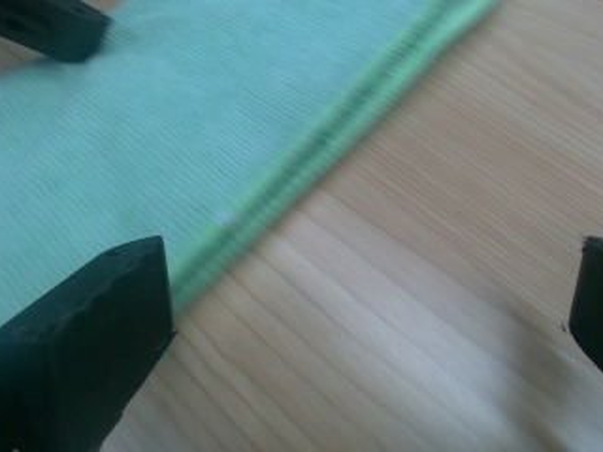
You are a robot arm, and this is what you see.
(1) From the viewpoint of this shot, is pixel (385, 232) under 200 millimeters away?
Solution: yes
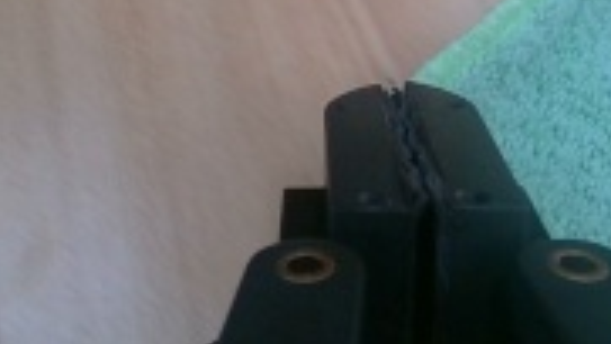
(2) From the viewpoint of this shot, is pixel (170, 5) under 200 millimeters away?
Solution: yes
